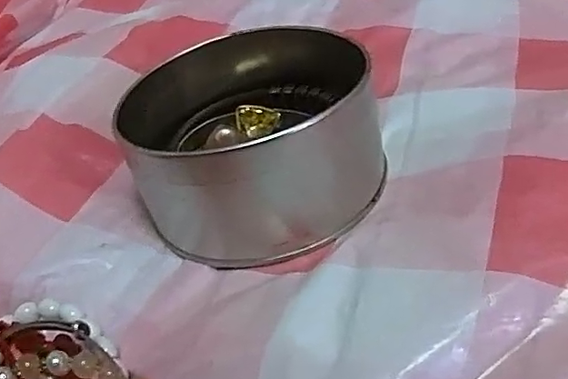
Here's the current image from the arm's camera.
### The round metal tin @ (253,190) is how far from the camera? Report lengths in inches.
6.9 in

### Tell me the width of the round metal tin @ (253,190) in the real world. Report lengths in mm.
88 mm

